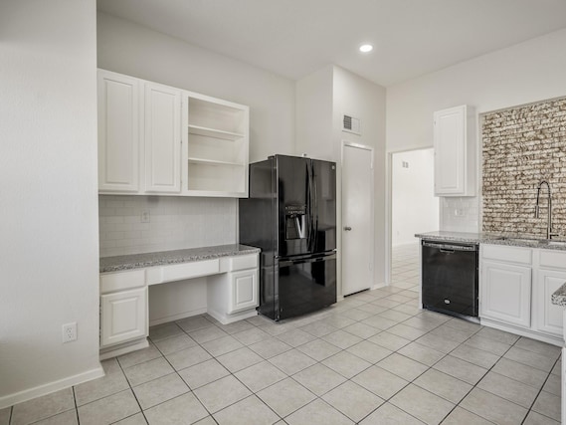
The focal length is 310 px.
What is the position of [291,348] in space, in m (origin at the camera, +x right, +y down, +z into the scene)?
(0.09, 1.25, 2.81)

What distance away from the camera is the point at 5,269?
2.09m

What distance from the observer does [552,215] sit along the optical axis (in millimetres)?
3318

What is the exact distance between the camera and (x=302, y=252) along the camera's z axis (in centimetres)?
359

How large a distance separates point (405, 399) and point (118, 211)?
2981mm

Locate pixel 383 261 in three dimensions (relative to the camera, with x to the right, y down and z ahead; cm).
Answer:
(164, 79, 493)

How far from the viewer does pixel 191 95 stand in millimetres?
3223

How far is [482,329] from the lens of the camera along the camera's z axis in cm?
314

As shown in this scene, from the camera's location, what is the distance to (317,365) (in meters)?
2.50

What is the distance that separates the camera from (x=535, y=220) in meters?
3.46

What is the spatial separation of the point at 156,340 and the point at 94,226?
1306 mm

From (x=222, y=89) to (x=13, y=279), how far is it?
285 cm

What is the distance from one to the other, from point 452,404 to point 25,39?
3.76m

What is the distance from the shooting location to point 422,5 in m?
2.84

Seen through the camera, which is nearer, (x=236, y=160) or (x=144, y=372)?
(x=144, y=372)

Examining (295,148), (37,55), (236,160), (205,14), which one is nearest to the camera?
(37,55)

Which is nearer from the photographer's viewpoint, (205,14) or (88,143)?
(88,143)

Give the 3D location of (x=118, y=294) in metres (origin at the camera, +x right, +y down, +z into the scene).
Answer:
(-1.37, 0.68, 2.62)

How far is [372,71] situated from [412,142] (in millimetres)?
1198

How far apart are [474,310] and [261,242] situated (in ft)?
8.14

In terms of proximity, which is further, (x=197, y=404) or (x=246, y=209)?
(x=246, y=209)

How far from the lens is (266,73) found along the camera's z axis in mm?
4293

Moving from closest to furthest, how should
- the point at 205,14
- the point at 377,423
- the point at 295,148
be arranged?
the point at 377,423, the point at 205,14, the point at 295,148
